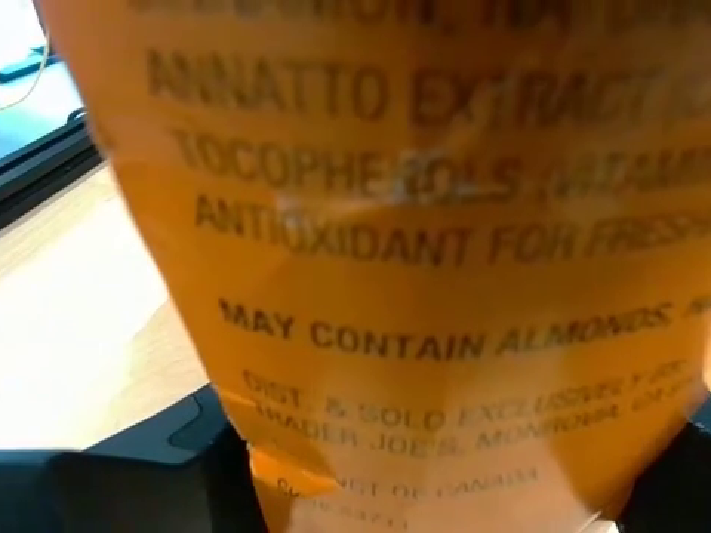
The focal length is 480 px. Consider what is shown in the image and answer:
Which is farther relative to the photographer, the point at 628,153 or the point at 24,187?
the point at 24,187

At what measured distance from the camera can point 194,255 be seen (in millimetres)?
52

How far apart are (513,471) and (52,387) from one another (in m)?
0.182

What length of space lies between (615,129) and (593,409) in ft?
0.115

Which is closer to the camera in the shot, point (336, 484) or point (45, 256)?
point (336, 484)

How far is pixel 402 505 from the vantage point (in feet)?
0.216

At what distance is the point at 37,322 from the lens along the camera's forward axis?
207mm

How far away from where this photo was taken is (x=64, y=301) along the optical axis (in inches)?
8.52

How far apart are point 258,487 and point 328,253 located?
4.2 centimetres

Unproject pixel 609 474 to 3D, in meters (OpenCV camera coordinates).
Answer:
(0.037, 0.030, 0.066)

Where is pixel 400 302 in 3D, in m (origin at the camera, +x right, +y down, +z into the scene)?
(0.005, 0.004, 0.049)

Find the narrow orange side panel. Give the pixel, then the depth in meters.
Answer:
[458, 430], 0.058 meters

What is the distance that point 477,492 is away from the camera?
0.210 ft

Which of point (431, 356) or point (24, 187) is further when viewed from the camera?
point (24, 187)

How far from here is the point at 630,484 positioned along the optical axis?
7.1cm

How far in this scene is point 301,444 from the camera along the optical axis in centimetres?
6.3

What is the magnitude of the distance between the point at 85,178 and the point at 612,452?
0.303 metres

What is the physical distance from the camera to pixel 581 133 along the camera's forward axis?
4.1cm
